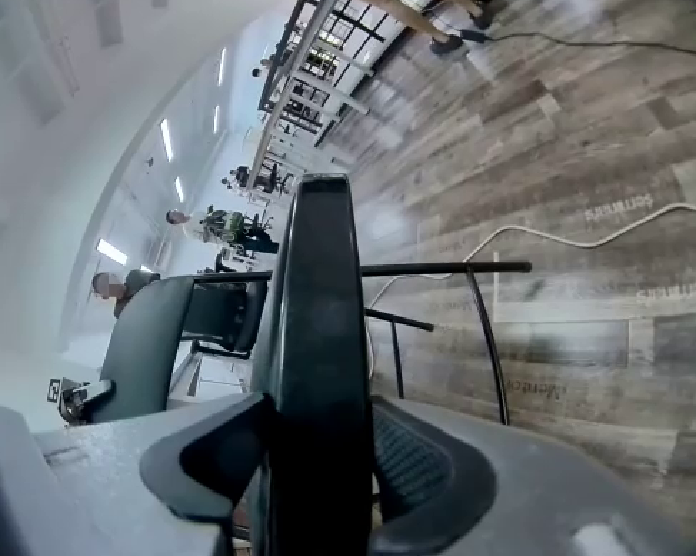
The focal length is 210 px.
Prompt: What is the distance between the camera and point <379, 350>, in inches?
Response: 32.9 in.

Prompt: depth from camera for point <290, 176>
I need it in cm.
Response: Somewhere near 419.6 cm.

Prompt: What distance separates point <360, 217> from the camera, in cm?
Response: It's about 126.9 cm away.

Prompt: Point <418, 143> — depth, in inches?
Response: Somewhere near 38.2 in.

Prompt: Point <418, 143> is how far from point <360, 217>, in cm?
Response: Roughly 50.9 cm.

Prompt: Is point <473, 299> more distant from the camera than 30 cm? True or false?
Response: True.

